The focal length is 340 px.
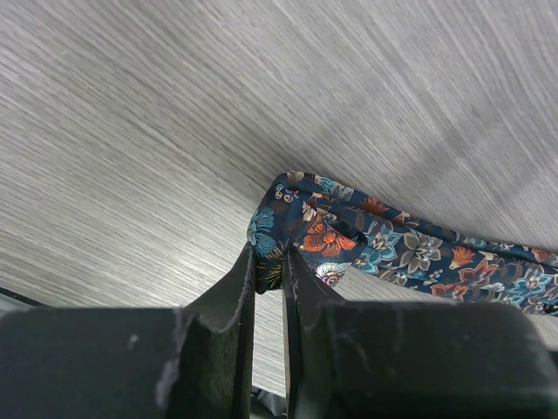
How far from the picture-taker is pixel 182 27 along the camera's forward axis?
0.491 ft

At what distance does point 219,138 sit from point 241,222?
51 mm

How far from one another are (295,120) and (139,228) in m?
0.10

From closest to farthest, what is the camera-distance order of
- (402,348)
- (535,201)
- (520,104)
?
1. (402,348)
2. (520,104)
3. (535,201)

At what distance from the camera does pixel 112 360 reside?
31 millimetres

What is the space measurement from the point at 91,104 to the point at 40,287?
0.349ft

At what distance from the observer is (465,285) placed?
0.25 m

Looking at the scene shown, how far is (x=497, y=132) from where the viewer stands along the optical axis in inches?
8.56

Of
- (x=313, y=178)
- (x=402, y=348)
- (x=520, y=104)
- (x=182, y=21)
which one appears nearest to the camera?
(x=402, y=348)

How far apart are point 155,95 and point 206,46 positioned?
32 millimetres

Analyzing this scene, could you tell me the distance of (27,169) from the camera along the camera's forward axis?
0.16 meters

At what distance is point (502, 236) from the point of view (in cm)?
26.2

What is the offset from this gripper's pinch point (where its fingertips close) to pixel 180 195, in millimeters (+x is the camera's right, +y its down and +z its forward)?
(-50, -26, 34)

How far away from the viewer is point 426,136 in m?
0.21

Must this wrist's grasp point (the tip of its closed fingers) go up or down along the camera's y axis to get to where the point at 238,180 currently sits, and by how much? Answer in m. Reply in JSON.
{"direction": "up", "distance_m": 0.035}

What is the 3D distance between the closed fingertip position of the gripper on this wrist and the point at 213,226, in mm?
59

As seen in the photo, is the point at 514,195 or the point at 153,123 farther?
the point at 514,195

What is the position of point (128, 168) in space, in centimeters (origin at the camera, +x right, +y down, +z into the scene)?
(-7.5, -2.2, 17.0)

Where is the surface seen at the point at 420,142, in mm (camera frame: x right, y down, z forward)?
(85, -42, 206)

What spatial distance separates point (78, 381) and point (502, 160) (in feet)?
0.87

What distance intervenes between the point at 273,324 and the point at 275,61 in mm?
170

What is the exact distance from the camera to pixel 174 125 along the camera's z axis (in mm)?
167

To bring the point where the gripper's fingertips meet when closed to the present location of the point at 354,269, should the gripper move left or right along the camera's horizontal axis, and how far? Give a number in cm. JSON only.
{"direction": "right", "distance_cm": 5.5}

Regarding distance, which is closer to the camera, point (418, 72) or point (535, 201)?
point (418, 72)

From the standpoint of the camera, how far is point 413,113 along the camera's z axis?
0.20 meters

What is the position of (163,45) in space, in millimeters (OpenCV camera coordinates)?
(-52, -73, 151)

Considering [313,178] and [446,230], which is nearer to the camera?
[313,178]
